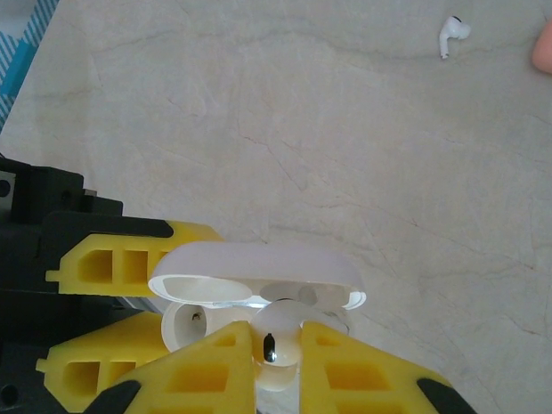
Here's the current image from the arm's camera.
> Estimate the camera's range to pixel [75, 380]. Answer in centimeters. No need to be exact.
11 centimeters
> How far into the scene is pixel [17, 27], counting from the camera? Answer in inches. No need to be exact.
19 inches
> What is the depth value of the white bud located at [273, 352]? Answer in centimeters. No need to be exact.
8 centimeters
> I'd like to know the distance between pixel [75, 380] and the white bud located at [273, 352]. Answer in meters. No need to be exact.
0.07 meters
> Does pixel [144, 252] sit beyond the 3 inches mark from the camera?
yes
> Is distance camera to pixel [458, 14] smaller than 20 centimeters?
no
